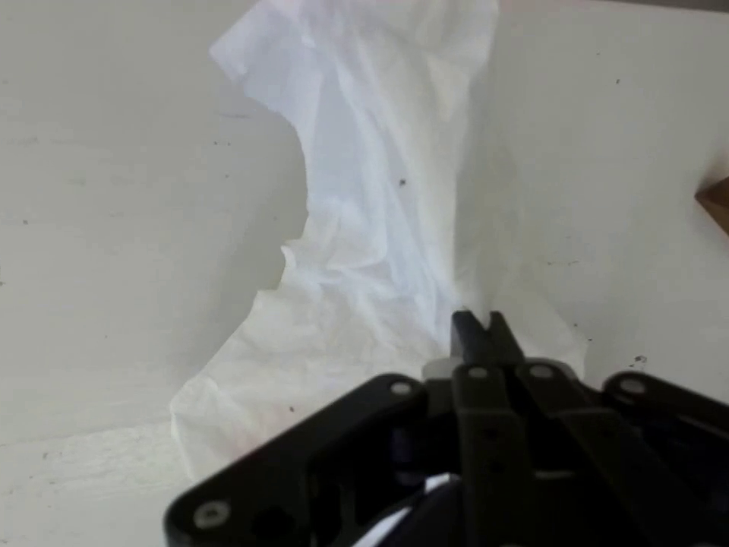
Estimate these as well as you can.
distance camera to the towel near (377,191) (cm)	18.6
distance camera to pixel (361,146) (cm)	18.6
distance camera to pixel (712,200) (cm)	29.7
